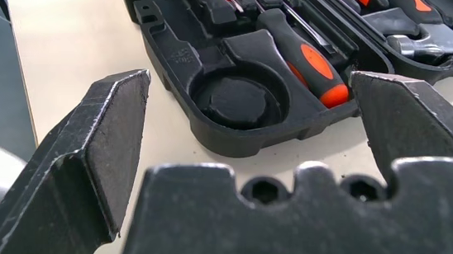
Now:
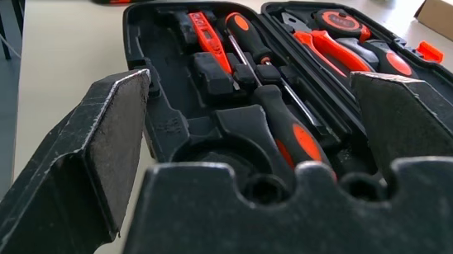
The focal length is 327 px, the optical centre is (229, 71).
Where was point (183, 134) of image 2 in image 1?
[195, 64]
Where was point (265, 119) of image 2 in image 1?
[273, 42]
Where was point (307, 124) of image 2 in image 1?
[314, 44]
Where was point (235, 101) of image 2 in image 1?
[240, 28]
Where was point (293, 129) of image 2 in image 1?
[301, 49]
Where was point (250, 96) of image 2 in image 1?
[254, 22]
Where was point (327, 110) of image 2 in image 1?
[332, 29]
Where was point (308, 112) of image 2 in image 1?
[314, 33]
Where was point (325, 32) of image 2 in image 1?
out of view
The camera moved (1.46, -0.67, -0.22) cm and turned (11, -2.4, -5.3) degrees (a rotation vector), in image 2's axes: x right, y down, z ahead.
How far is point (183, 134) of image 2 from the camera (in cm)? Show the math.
In image 1: (195, 64)
Lens distortion: small
Without the rotation = (195, 64) rotated by (-11, 2.4, 5.3) degrees = (206, 125)
Disparity in x = 206 - 183 = 23 px
Pixels from centre = 206 - 229 = -23 px
Depth = (focal length · move right - pixels from centre · move ahead) / disparity = (327 · 1.46 - (-23) · (-0.22)) / 23 = (477.42 - 5.06) / 23 = 472.36 / 23 = 20.5 cm
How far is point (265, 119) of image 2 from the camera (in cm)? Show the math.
In image 1: (273, 42)
Lens distortion: small
Without the rotation = (273, 42) rotated by (-11, 2.4, 5.3) degrees = (287, 110)
Disparity in x = 287 - 265 = 22 px
Pixels from centre = 287 - 229 = 58 px
Depth = (focal length · move right - pixels from centre · move ahead) / disparity = (327 · 1.46 - 58 · (-0.22)) / 22 = (477.42 - (-12.76)) / 22 = 490.18 / 22 = 22.3 cm
